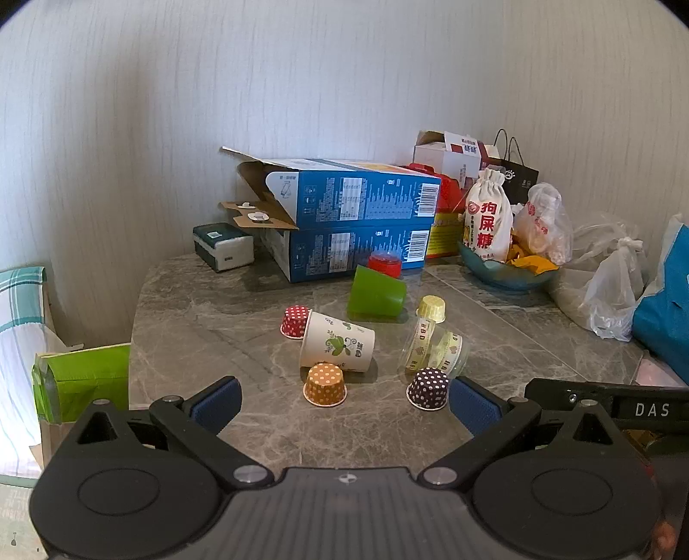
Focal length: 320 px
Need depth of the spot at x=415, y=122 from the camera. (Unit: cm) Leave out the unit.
80.9
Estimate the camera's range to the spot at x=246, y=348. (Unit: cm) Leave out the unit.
41.0
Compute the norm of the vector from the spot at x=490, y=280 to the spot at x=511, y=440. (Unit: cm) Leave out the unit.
60.9
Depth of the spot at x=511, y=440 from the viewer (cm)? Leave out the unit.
7.0
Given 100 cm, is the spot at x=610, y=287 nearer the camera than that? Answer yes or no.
Yes.
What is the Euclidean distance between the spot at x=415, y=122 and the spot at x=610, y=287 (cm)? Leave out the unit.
68.1
